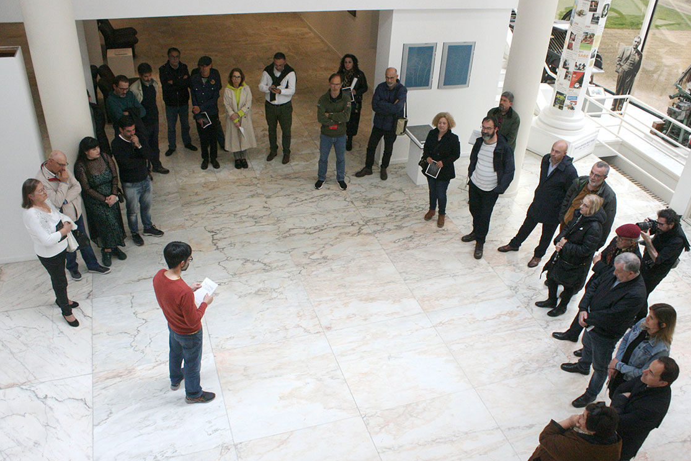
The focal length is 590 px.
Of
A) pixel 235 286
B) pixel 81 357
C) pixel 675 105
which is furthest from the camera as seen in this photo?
pixel 675 105

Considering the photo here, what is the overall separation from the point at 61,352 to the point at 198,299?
1.95m

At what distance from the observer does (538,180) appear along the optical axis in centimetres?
887

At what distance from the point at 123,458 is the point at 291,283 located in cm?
253

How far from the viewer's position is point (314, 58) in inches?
523

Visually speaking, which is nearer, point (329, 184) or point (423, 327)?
point (423, 327)

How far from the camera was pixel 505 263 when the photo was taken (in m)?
7.04

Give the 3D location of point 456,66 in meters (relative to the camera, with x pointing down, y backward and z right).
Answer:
(-2.42, -8.72, 1.64)

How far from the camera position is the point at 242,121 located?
332 inches

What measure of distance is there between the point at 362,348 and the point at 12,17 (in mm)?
5434

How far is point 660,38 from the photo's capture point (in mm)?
12944

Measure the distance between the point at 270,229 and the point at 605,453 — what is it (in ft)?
16.1

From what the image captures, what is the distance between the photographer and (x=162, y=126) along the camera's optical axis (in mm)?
10028

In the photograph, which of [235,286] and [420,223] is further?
[420,223]

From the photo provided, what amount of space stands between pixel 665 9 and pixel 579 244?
9643 millimetres

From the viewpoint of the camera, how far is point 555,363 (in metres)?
5.64

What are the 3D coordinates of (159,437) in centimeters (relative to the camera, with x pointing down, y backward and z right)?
(166, -473, -148)

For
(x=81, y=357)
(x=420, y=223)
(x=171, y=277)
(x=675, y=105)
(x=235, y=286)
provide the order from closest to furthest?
(x=171, y=277) → (x=81, y=357) → (x=235, y=286) → (x=420, y=223) → (x=675, y=105)

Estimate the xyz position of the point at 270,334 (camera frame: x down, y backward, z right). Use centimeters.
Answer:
(102, -580, -73)

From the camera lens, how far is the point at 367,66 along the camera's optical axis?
39.9ft

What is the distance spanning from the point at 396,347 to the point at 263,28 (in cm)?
1155

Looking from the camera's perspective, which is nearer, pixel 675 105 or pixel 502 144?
pixel 502 144

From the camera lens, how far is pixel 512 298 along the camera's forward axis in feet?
21.2
